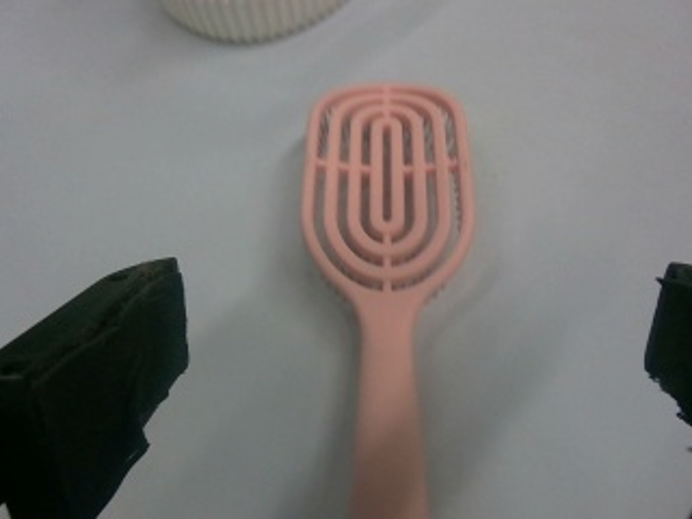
Is distance camera to the spot at column 286, row 48 smaller than 70cm? (Y/N) Answer: Y.
depth from camera for the spot at column 647, row 241 Answer: About 22.0cm from the camera.
Guess how far the spot at column 245, row 491 is from the lens. Answer: Depth: 18.6cm.
Depth of the spot at column 628, row 388 from the viewer? Answer: Estimated at 19.3cm.
quick check: the spot at column 688, row 234 or the spot at column 386, row 288 closer to cam? Answer: That would be the spot at column 386, row 288.
From this vantage point, how far off is the spot at column 167, row 429? Answer: 19.8cm or so.
Checking: how far is the spot at column 688, row 234 from the spot at column 386, row 288? Answer: My estimate is 15.8cm.
